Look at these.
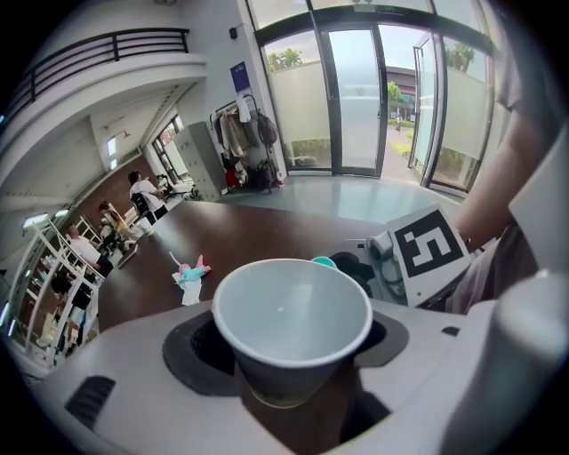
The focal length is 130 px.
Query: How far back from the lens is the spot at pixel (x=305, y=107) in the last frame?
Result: 161 cm
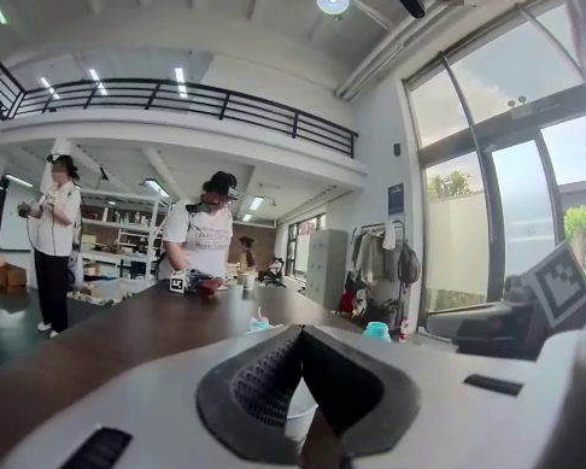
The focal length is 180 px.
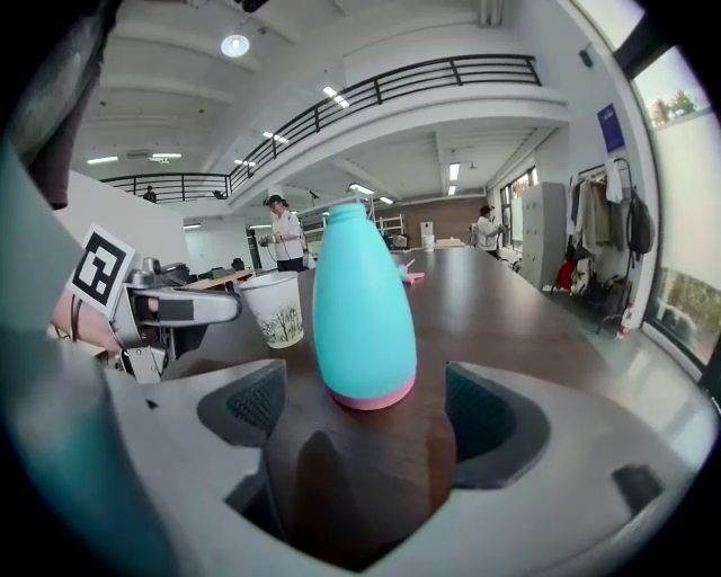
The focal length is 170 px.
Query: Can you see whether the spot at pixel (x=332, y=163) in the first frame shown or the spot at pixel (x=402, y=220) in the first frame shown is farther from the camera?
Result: the spot at pixel (x=332, y=163) in the first frame shown
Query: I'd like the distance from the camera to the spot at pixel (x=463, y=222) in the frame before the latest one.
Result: 169 cm
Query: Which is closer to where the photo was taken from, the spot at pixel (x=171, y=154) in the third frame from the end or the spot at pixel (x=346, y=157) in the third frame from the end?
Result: the spot at pixel (x=346, y=157) in the third frame from the end
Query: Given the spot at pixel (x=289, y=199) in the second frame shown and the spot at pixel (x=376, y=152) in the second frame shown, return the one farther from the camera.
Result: the spot at pixel (x=289, y=199) in the second frame shown
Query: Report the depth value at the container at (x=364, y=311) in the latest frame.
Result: 11 cm
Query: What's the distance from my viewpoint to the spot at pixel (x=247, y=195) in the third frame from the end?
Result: 218 cm
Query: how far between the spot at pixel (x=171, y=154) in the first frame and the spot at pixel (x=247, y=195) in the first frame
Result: 315 cm
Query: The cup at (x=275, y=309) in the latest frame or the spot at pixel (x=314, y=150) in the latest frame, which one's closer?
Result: the cup at (x=275, y=309) in the latest frame
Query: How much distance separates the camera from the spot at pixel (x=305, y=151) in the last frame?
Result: 240 cm
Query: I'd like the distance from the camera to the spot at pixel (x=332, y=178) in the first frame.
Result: 211 cm
